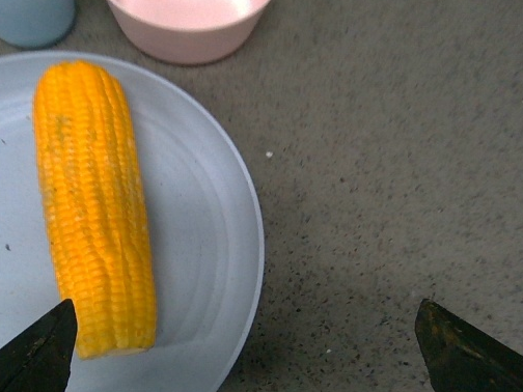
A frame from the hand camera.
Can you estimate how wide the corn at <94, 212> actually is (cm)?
about 4.7 centimetres
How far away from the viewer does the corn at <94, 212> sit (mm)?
about 187 millimetres
